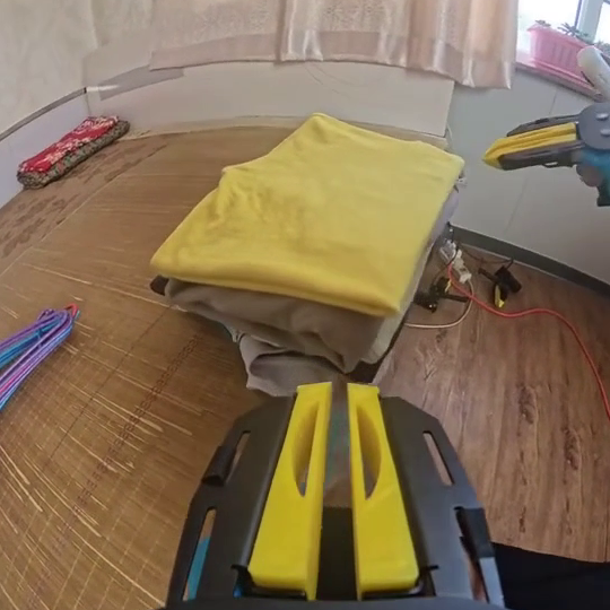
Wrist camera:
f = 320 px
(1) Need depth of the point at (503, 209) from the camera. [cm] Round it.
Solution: Depth: 127 centimeters.
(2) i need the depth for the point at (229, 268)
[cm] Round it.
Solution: It's about 26 centimeters away.
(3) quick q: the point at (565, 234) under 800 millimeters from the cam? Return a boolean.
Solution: False
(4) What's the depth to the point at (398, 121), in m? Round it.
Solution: It's 1.09 meters away.
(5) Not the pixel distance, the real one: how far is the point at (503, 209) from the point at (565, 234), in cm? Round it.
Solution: Straight line: 33 centimeters.
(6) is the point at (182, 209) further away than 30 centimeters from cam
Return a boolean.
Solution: True
